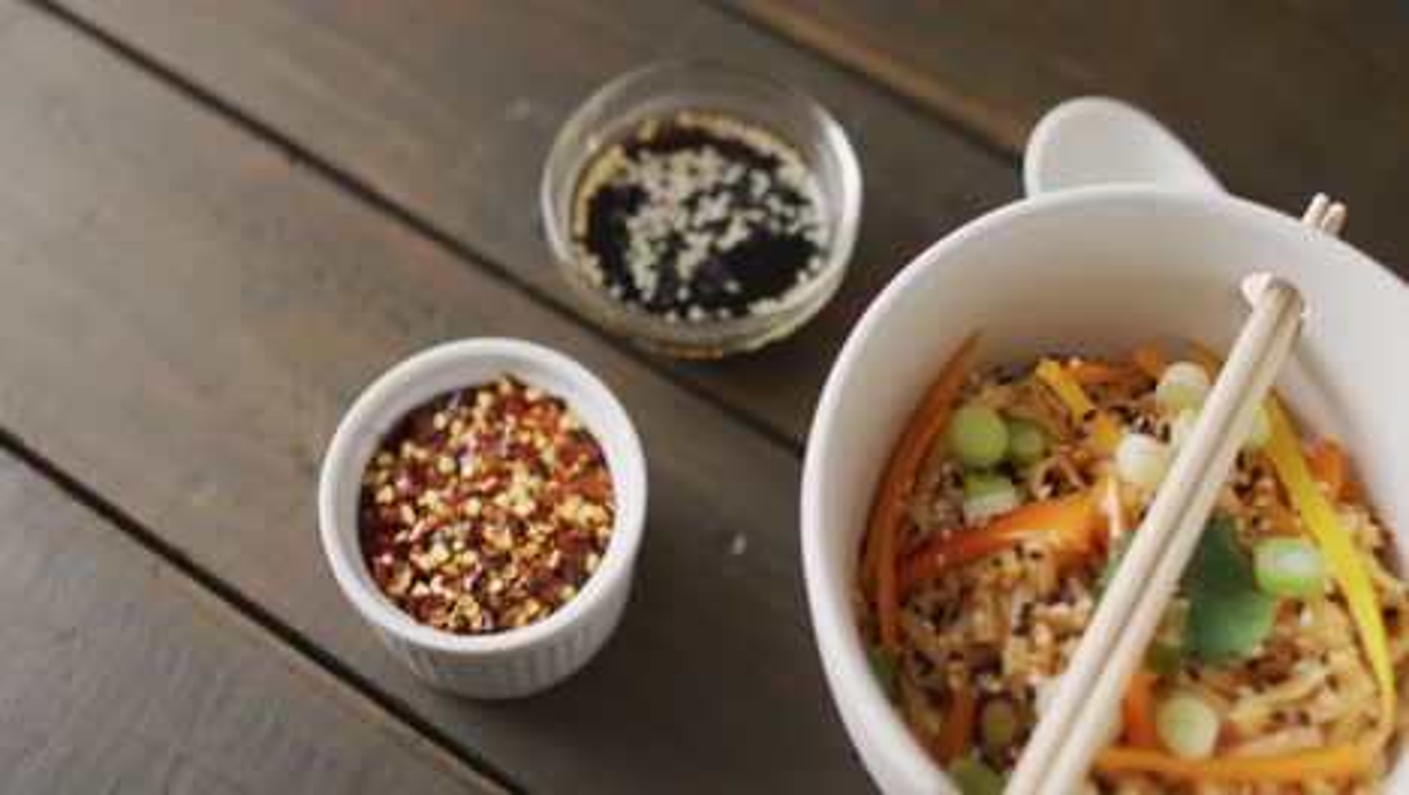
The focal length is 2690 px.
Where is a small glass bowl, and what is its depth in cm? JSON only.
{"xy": [721, 100], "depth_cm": 64.1}
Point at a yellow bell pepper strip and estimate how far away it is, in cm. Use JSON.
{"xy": [1326, 540], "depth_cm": 51.9}
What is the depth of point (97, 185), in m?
0.624
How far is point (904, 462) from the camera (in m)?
0.536
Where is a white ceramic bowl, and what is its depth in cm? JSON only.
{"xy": [513, 645], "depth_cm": 54.8}
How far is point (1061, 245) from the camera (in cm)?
52.7
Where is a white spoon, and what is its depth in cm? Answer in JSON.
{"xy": [1109, 149], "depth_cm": 59.8}
